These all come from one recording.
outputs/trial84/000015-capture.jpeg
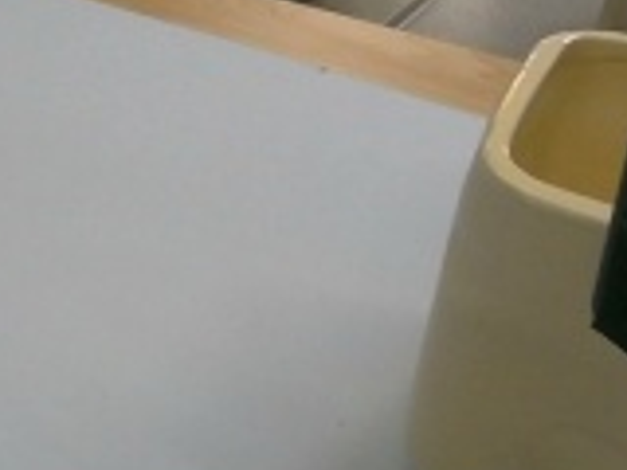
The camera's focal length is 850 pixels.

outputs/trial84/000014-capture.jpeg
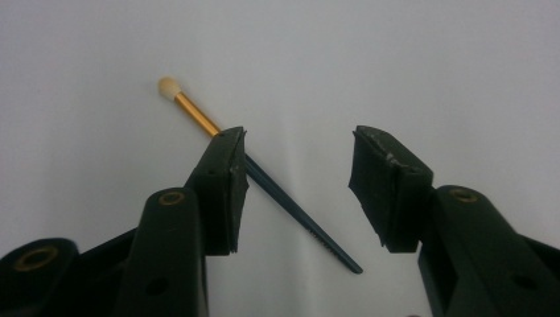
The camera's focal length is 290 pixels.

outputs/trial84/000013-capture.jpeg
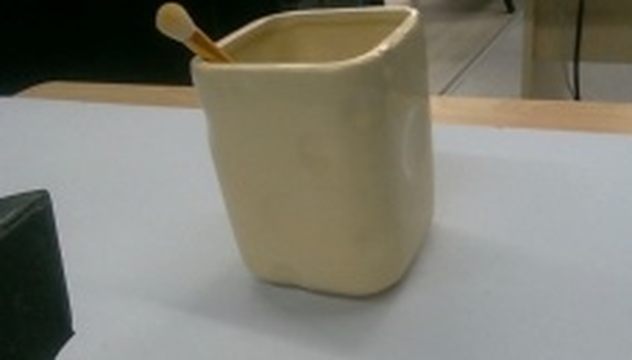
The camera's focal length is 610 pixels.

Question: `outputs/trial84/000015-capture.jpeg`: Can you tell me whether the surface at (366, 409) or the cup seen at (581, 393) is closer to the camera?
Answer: The cup seen at (581, 393)

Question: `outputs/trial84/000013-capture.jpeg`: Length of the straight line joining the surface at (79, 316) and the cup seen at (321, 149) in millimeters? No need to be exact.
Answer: 152 mm

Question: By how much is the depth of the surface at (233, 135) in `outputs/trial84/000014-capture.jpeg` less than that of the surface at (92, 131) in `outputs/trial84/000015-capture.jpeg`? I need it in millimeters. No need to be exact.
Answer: 274 mm

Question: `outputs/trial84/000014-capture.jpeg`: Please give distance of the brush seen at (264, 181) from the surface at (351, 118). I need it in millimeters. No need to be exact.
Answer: 69 mm

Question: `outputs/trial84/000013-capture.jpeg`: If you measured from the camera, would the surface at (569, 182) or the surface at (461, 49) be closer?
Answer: The surface at (569, 182)

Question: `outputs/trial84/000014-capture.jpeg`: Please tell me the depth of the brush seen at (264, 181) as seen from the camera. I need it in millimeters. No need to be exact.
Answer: 165 mm

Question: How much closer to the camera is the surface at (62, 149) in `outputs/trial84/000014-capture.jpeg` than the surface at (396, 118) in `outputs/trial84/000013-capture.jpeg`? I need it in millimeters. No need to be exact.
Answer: 82 mm

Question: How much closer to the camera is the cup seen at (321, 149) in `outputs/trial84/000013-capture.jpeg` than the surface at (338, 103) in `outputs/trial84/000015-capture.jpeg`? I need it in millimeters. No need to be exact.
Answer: 175 mm

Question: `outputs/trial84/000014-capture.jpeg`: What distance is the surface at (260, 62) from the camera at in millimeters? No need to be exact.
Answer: 184 mm

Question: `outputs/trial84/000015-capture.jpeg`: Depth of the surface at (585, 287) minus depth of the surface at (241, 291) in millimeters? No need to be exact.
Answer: -122 mm

